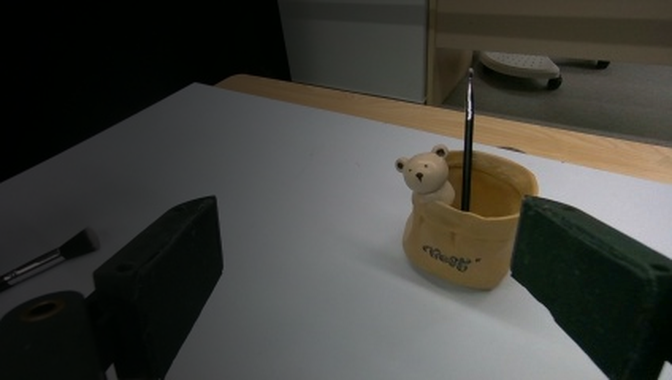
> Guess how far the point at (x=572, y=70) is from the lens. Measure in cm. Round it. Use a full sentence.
The distance between the lens and the point at (x=572, y=70) is 177cm.
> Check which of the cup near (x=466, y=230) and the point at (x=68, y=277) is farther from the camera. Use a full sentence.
In this photo, of the cup near (x=466, y=230) and the point at (x=68, y=277), the more distant one is the point at (x=68, y=277).
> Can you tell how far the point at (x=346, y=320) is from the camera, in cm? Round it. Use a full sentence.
Judging by eye, the point at (x=346, y=320) is 25cm from the camera.
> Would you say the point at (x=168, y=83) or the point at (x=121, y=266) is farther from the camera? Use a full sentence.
When the point at (x=168, y=83) and the point at (x=121, y=266) are compared by camera distance, the farther is the point at (x=168, y=83).
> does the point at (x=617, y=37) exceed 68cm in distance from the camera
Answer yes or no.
yes
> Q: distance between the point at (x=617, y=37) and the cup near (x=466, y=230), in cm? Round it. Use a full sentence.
The segment joining the point at (x=617, y=37) and the cup near (x=466, y=230) has a length of 129cm.
